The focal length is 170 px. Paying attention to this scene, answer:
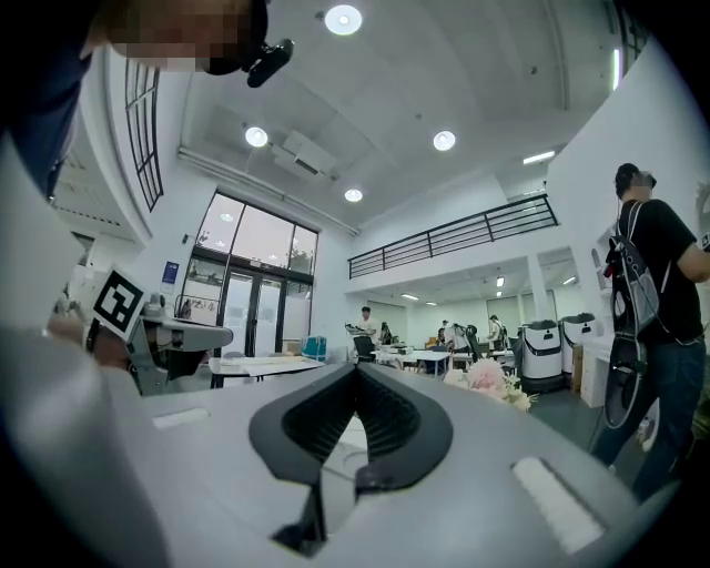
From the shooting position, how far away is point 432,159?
158.57 inches

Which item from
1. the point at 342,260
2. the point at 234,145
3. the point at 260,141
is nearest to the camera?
the point at 260,141

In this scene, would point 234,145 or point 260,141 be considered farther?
point 234,145

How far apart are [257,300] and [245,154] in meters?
4.103

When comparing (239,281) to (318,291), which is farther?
(318,291)

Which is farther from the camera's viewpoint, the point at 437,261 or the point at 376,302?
the point at 376,302

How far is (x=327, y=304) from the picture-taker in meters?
5.276

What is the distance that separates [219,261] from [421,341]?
25.036ft

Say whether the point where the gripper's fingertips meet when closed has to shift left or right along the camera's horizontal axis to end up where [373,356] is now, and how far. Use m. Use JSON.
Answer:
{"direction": "right", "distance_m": 0.265}

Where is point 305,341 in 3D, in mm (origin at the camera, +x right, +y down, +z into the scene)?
(-1205, 1385, 3637)

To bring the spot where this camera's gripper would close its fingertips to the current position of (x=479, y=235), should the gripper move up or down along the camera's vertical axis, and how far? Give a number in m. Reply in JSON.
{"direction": "up", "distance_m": 1.069}

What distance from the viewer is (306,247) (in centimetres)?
534.1

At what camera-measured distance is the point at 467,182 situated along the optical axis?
142.60 inches

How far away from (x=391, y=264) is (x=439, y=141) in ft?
11.038

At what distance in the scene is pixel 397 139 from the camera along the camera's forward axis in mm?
3615

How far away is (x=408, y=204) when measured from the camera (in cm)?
480.7

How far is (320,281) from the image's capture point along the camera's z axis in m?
5.223

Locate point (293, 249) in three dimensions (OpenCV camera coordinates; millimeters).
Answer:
(-2016, -996, 4987)

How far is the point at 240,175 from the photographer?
339.2 cm

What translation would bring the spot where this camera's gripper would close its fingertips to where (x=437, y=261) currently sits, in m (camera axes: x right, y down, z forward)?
(1.884, -0.518, 3.621)

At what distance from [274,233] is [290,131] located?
2830 millimetres

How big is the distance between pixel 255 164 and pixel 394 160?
13.042ft

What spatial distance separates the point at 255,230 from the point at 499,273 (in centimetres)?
655.5

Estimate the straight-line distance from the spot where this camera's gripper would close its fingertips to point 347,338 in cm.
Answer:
579.4

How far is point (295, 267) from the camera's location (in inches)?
194.75

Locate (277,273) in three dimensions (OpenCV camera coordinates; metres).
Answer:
(-2.255, -0.211, 4.448)

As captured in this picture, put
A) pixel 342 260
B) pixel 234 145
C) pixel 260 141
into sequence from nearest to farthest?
pixel 260 141
pixel 234 145
pixel 342 260
